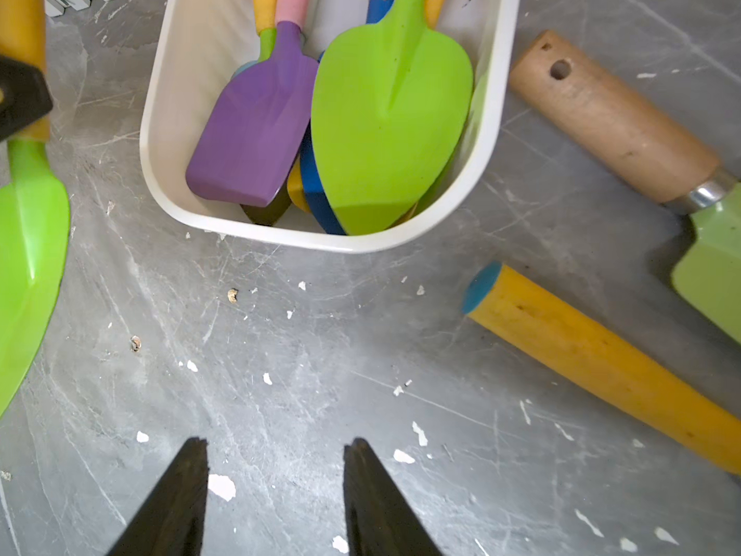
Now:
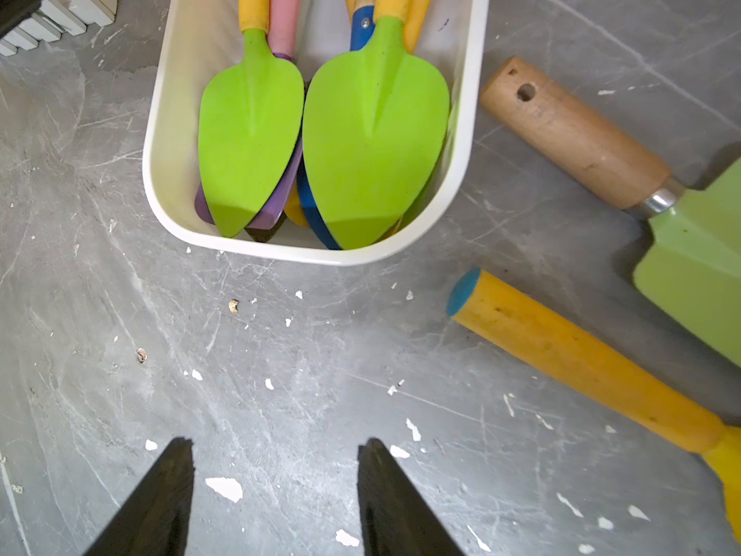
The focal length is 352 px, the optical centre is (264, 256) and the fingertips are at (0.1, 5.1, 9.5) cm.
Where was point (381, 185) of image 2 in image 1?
[395, 169]
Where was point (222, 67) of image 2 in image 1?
[229, 43]
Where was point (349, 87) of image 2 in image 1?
[363, 62]
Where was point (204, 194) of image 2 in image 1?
[206, 174]
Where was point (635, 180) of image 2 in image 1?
[679, 170]
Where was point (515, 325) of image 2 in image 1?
[538, 326]
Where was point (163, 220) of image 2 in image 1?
[161, 201]
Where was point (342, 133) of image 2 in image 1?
[354, 112]
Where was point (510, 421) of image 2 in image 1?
[526, 429]
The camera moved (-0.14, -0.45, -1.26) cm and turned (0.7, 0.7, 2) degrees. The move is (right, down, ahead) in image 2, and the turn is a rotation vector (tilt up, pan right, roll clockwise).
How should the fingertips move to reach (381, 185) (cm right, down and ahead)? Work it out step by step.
Same point in image 1: (395, 169)
Lens distortion: small
With the camera's turn undone = (395, 169) rotated by (-0.7, -0.7, -2) degrees = (387, 170)
Disparity in y = 170 - 185 = -15 px
Pixels from centre = 170 - 256 = -86 px
Depth = (focal length * move down - pixels from centre * move ahead) / disparity = (352 * (-0.45) - (-86) * (-1.26)) / (-15) = (-158.4 - 108.36) / (-15) = -266.76 / (-15) = 17.8 cm
Right of the camera ≈ 5.9 cm
Down from the camera ≈ -3.4 cm
Offset = (right, down, depth) - fingertips = (5.9, -3.4, 17.8) - (0.1, 5.1, 9.5) = (5.8, -8.5, 8.3) cm
Between the fingers? no
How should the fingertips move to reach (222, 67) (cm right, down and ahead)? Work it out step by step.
Same point in image 1: (229, 43)
Lens distortion: small
With the camera's turn undone = (229, 43) rotated by (-0.7, -0.7, -2) degrees = (218, 50)
Disparity in y = 50 - 67 = -17 px
Pixels from centre = 50 - 256 = -206 px
Depth = (focal length * move down - pixels from centre * move ahead) / disparity = (352 * (-0.45) - (-206) * (-1.26)) / (-17) = (-158.4 - 259.56) / (-17) = -417.96 / (-17) = 24.6 cm
Right of the camera ≈ -2.9 cm
Down from the camera ≈ -12.4 cm
Offset = (right, down, depth) - fingertips = (-2.9, -12.4, 24.6) - (0.1, 5.1, 9.5) = (-3.0, -17.5, 15.1) cm
Between the fingers? no
